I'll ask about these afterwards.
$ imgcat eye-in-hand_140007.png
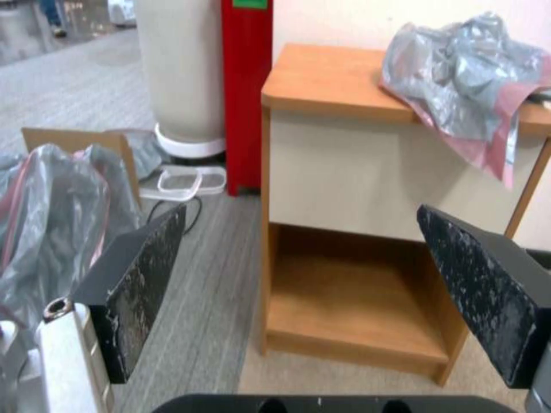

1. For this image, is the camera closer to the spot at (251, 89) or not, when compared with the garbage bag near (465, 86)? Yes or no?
no
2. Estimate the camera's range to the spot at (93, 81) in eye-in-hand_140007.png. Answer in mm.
It's 1981 mm away.
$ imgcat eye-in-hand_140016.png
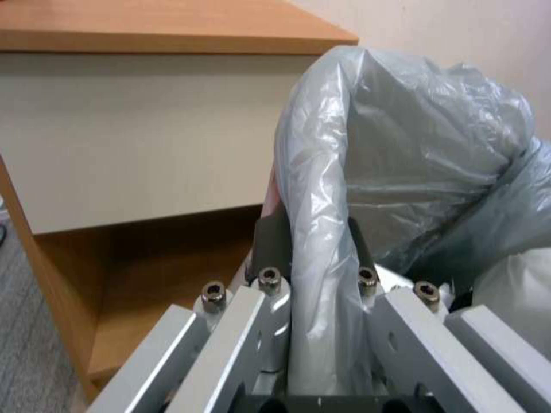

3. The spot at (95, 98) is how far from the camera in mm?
About 270 mm.
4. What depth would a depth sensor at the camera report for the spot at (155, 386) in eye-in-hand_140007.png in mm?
562 mm.
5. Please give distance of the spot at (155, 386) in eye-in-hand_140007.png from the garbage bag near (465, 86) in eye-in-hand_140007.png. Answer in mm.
They're about 645 mm apart.
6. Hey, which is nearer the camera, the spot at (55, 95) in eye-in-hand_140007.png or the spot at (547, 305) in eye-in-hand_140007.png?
Pretty sure it's the spot at (547, 305) in eye-in-hand_140007.png.
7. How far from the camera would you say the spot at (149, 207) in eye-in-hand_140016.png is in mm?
337 mm from the camera.
